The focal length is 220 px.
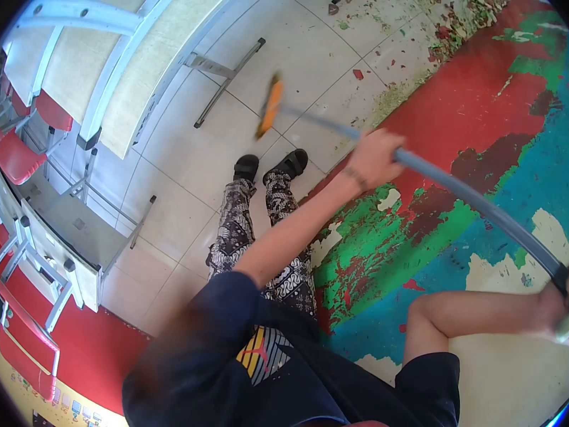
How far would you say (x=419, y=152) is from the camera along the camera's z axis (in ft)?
2.189

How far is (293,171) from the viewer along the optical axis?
1.132 m

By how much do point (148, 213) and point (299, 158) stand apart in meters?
1.063

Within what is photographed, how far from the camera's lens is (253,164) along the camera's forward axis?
3.651 feet

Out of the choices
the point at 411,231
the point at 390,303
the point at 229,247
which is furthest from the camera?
the point at 229,247

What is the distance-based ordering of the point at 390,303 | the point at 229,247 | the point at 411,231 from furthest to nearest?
the point at 229,247 → the point at 411,231 → the point at 390,303

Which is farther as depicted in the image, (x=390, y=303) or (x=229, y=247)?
(x=229, y=247)

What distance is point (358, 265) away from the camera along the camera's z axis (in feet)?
2.058

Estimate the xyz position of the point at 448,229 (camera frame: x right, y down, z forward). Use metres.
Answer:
(0.413, 0.041, 0.437)

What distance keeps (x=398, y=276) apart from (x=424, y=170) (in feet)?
1.094

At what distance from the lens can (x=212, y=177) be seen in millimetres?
1182

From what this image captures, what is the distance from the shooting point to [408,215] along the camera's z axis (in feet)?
1.899

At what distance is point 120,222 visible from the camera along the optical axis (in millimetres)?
1302

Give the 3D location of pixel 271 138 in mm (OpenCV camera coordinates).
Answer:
(-67, -381, 1069)

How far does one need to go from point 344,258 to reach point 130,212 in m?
1.426

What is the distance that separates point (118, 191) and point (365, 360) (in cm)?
164.8

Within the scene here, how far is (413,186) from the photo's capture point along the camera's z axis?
617 millimetres

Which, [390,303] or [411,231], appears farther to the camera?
[411,231]

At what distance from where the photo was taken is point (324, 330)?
57.9 centimetres

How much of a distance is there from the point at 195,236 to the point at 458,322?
1490 mm

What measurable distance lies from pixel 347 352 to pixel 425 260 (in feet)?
1.010

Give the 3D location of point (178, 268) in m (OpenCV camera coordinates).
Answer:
(-0.877, 0.453, 1.603)
